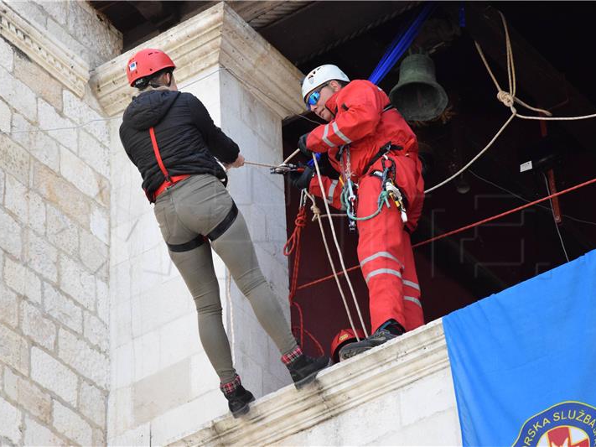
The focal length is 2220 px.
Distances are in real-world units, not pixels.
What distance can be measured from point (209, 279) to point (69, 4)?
3.30 metres

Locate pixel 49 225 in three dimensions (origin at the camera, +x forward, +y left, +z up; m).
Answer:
(12.24, 1.37, -0.01)

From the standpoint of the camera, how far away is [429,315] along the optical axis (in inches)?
658

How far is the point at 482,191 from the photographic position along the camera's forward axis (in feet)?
54.7

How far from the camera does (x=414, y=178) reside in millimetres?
11729

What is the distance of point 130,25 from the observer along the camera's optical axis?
14168 mm

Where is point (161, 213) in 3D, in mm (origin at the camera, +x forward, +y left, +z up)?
(10893, 670, 49)

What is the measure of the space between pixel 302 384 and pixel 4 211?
2285 millimetres

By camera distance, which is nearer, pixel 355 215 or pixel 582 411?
pixel 582 411

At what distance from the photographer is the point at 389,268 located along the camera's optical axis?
1108 cm

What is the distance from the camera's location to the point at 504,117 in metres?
16.1

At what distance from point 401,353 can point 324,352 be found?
4.87m

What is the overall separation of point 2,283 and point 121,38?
10.0 feet

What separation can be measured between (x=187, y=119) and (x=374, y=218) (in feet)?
3.69

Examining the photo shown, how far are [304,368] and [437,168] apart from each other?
625 cm

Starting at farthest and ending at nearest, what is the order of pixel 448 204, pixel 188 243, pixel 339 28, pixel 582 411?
pixel 448 204 > pixel 339 28 > pixel 188 243 > pixel 582 411

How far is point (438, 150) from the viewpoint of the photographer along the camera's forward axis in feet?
48.4

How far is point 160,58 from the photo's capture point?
11.3 meters

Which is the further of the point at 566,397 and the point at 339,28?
the point at 339,28

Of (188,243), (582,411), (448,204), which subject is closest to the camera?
(582,411)

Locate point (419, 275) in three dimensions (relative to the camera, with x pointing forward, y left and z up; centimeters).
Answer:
(1697, -93, -40)

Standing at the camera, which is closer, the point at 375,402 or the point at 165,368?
the point at 375,402

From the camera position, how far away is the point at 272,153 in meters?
13.4
